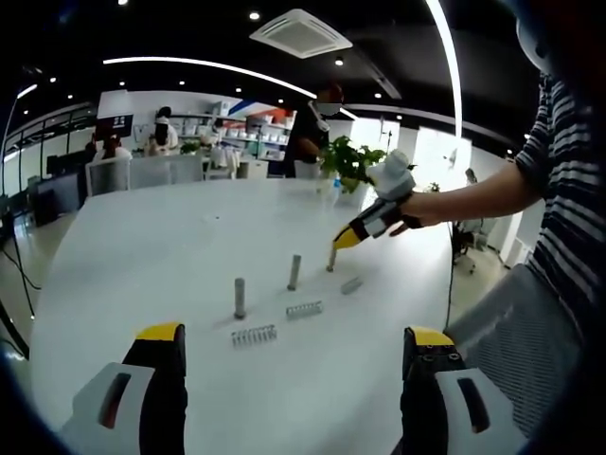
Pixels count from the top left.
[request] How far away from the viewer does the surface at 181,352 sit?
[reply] Roughly 7.2 cm
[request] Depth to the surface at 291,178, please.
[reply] Roughly 151.8 cm
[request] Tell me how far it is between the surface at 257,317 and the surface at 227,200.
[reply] Roughly 57.0 cm
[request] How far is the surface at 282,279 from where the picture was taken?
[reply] Roughly 32.7 cm
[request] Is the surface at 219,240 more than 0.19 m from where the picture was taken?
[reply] Yes
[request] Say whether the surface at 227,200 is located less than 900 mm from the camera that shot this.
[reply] Yes
